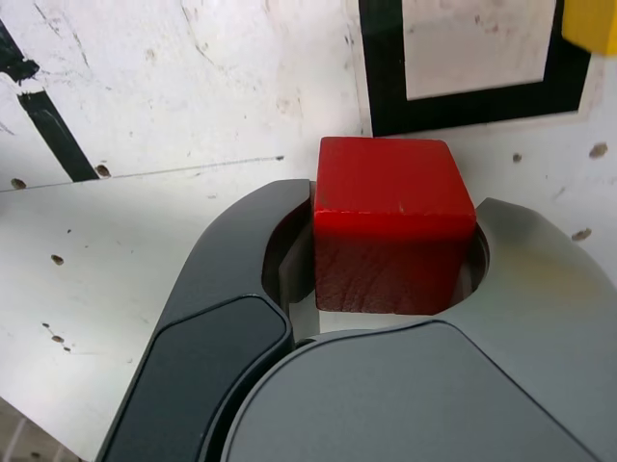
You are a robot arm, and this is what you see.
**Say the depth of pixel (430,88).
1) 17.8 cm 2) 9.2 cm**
1

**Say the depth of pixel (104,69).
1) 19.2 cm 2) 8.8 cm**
1

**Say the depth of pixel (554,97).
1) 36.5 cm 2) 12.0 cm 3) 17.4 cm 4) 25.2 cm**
3

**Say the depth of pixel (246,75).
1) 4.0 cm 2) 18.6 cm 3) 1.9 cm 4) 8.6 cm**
2

